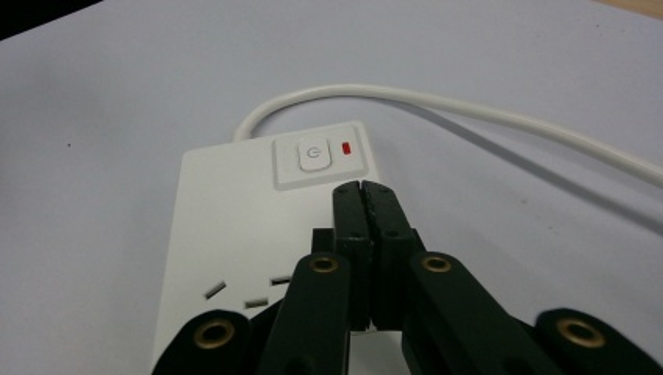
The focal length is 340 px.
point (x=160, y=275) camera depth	5.8 in.
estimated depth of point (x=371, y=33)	9.4 in.
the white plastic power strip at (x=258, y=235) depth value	4.9 in.
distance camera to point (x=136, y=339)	5.2 in.
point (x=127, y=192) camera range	6.9 in.
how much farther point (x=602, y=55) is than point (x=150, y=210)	1.2 in.
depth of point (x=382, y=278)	3.0 in.
